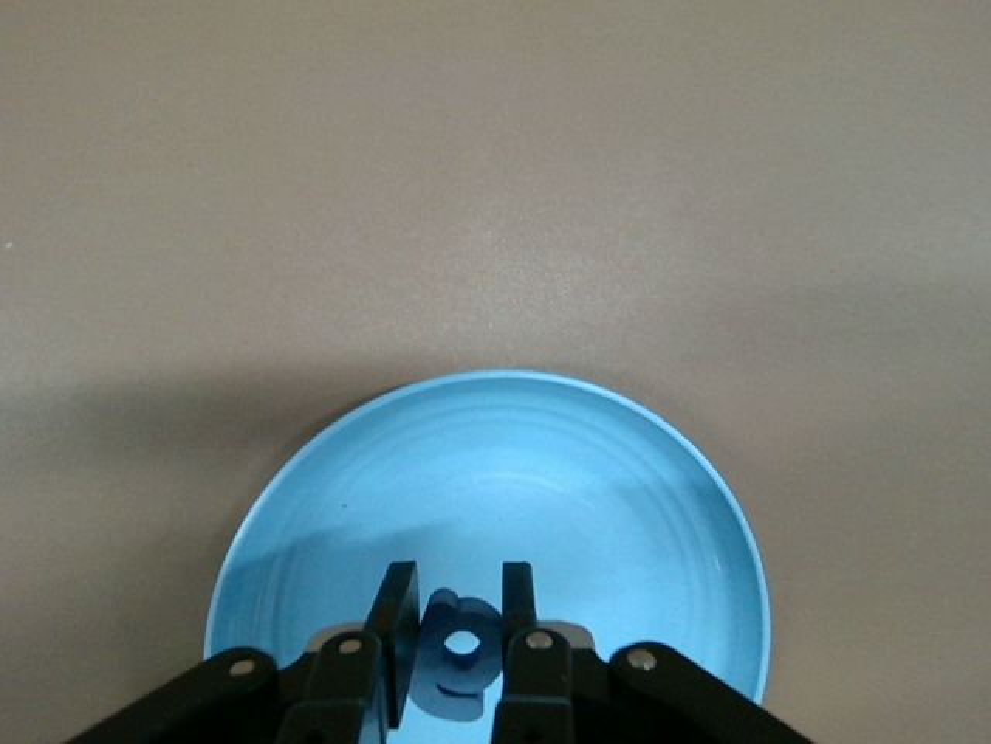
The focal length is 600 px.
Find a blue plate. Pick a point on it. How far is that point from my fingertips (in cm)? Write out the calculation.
Where the fingertips would meet: pixel (459, 592), depth ~ 16.4 cm
Blue plate: pixel (459, 473), depth ~ 22.0 cm
Forward = object depth - fingertip depth = 22.0 - 16.4 = 5.6 cm
Right of the fingertips ~ -0.4 cm
Down from the fingertips ~ -2.4 cm
Total distance = sqrt(forward**2 + right**2 + down**2) = sqrt(5.6**2 + (-0.4)**2 + (-2.4)**2) = 6.1 cm
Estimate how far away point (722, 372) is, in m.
0.239
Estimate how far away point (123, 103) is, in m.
0.207
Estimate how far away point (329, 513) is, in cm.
21.2
